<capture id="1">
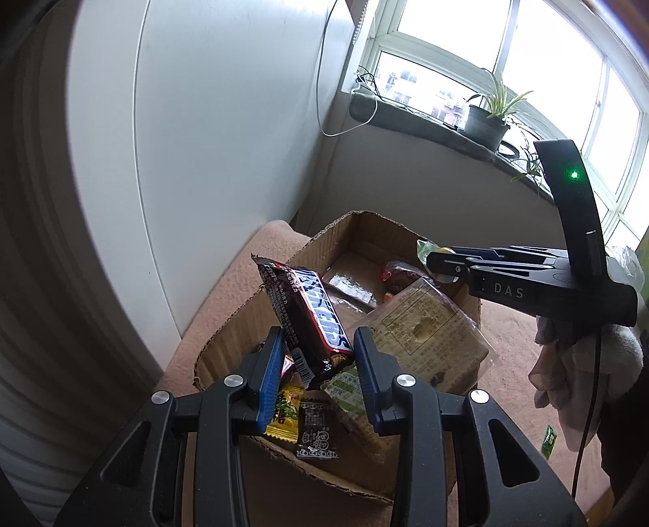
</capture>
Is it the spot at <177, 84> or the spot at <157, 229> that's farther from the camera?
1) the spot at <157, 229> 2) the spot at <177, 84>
1
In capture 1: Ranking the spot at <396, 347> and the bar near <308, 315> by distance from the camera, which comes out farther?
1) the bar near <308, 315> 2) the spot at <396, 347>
2
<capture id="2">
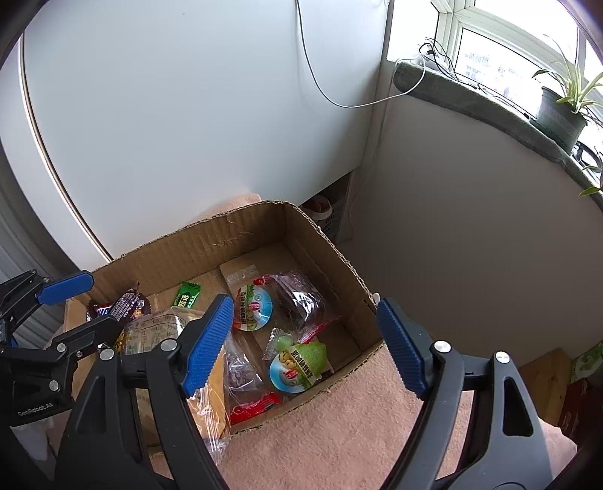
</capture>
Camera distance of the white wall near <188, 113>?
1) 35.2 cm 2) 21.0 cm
2
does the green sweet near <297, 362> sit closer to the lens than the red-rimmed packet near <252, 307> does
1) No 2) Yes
2
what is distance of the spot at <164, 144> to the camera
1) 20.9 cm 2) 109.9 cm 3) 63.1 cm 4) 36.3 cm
1
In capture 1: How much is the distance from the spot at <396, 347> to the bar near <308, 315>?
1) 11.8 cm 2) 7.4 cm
2
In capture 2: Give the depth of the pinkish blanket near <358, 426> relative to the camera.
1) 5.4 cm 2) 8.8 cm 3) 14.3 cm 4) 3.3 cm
3
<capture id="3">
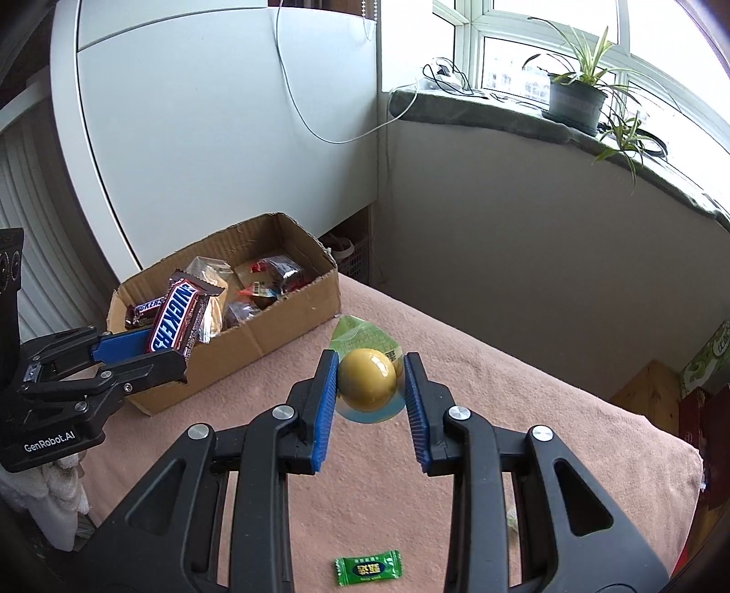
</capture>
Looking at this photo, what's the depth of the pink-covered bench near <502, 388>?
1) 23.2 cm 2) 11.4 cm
1
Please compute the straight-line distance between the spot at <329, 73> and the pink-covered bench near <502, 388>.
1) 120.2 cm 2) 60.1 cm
2
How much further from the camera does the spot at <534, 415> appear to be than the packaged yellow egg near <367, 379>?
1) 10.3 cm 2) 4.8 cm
1
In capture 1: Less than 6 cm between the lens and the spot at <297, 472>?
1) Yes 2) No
2
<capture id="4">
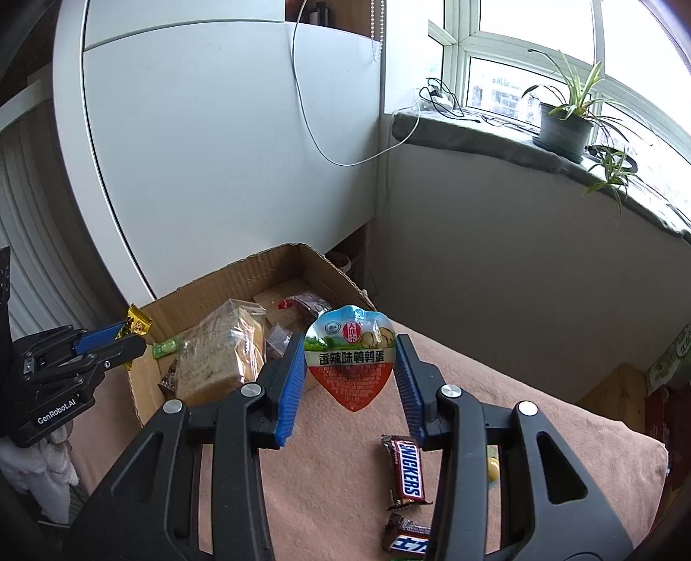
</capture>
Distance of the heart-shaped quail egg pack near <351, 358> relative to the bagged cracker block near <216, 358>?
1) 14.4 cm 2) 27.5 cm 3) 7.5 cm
1
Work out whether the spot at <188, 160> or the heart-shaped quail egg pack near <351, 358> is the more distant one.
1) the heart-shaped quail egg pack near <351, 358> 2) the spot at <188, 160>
2
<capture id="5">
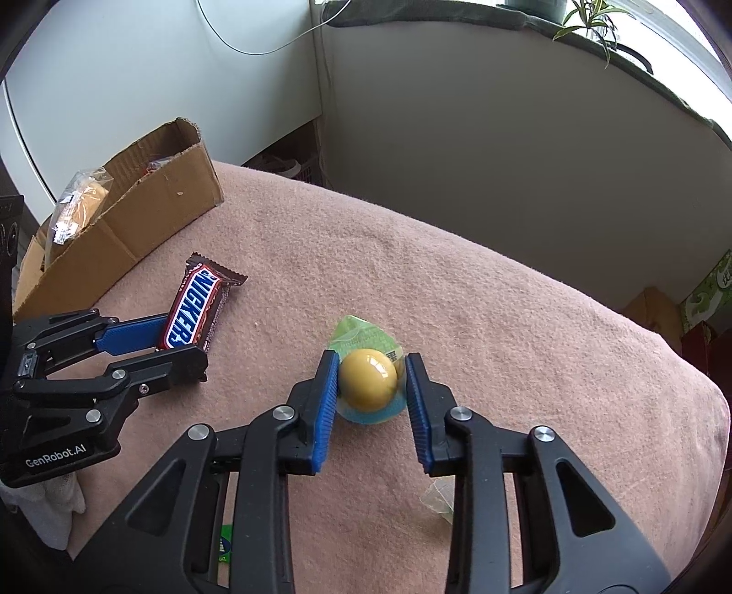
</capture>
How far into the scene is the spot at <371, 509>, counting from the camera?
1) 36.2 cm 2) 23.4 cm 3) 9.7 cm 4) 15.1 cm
3
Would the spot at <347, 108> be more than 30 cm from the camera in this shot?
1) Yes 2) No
1
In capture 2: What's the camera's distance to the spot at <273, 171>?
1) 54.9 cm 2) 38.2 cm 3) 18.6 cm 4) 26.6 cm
2
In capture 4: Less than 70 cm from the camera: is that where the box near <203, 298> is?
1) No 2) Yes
2
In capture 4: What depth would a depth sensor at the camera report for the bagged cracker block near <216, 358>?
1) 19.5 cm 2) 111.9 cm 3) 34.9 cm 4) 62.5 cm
1
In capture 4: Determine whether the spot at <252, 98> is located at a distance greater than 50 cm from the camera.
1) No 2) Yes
1
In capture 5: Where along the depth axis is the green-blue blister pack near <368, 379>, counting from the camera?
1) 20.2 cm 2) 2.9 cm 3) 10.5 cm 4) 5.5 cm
3
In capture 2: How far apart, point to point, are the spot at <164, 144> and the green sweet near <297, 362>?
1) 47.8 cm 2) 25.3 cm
2
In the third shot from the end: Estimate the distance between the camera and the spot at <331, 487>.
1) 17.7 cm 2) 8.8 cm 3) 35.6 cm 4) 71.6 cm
1
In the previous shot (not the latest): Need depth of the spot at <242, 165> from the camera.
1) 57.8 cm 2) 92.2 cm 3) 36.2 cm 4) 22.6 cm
3
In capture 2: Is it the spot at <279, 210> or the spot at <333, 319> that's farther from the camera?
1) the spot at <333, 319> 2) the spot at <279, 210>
2
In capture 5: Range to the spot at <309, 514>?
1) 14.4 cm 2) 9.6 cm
2
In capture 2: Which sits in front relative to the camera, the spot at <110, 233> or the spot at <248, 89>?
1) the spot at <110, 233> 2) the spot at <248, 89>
1
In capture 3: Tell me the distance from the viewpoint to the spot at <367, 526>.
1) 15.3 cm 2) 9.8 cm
1
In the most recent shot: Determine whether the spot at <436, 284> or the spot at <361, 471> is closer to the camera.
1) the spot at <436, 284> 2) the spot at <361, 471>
2
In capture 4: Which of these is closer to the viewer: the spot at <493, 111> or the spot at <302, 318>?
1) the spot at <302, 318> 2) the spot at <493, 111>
1
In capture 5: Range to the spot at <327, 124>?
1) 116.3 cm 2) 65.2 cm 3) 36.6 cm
2
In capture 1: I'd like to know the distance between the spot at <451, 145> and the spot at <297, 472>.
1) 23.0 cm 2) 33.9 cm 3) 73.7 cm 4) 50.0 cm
3
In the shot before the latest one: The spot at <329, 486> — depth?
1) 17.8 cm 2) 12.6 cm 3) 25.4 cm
1
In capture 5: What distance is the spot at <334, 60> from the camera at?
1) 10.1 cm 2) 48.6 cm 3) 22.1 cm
2
